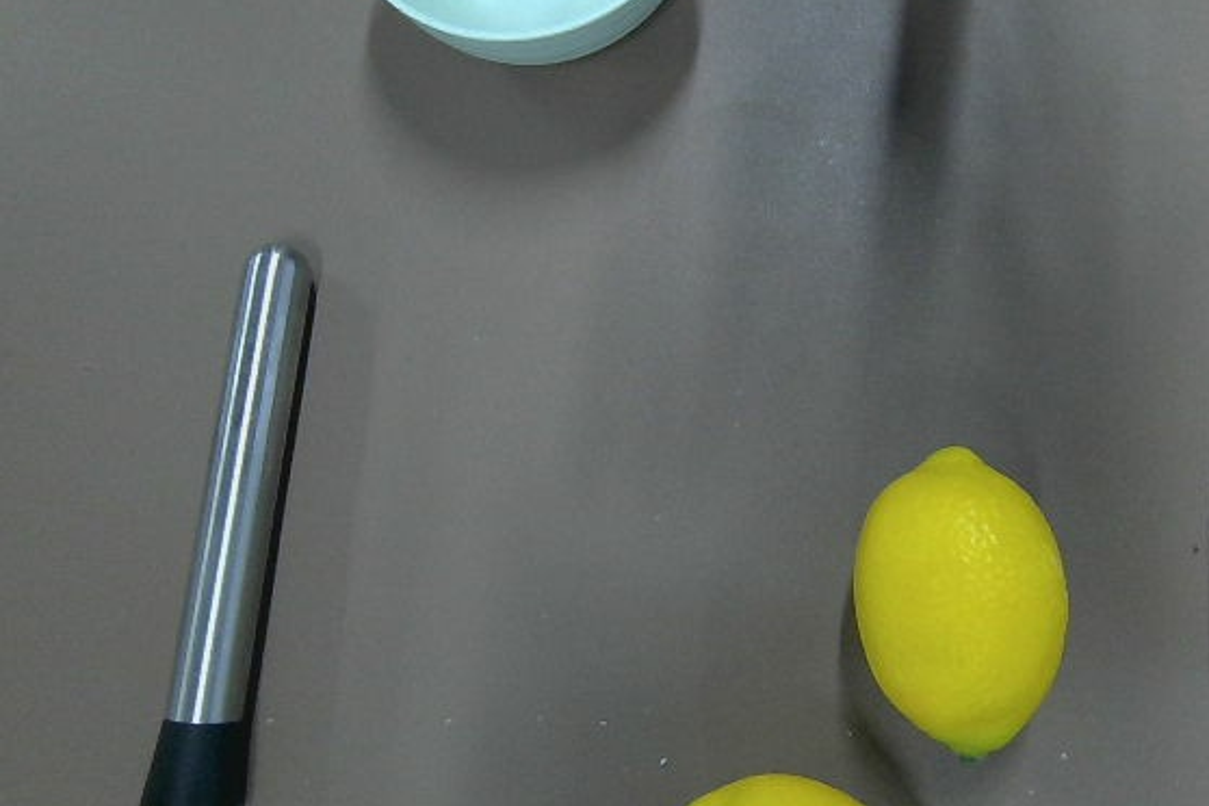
Question: Which side border of the image, right or left, has more space between it and the lemon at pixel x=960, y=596?
Answer: Left.

Question: Which way should a virtual pan shift the view, right or left, so that the lemon drifts toward the edge?
Answer: Left.

